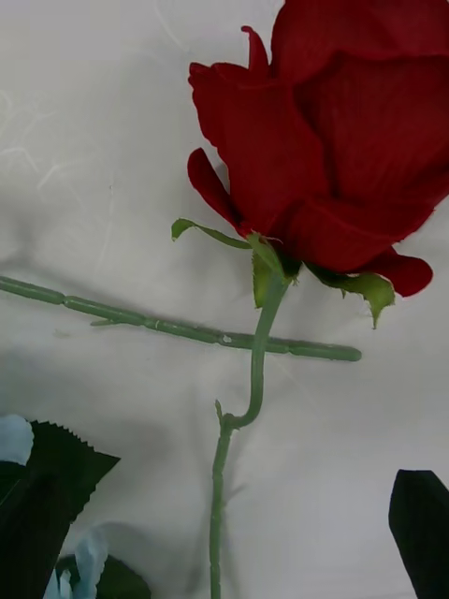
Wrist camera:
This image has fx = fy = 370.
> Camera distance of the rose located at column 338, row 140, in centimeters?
7.6 centimeters.
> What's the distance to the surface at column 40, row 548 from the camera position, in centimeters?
8.8 centimeters.
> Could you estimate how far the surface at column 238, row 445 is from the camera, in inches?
7.2 inches.
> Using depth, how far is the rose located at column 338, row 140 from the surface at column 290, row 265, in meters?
0.033 meters.
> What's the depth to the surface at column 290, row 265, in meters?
0.099 meters.
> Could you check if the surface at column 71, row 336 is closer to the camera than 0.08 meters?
No.
